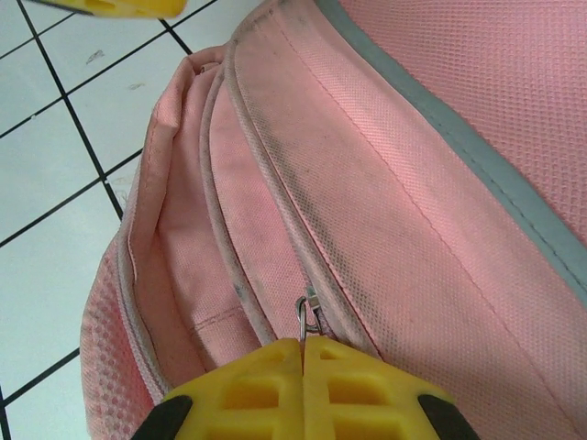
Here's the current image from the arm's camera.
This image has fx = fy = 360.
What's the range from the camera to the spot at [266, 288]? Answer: ~130 mm.
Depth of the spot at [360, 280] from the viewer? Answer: ~102 mm.
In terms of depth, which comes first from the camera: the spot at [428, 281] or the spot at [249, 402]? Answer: The spot at [249, 402].
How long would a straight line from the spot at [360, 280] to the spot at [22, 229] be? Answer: ~242 mm.
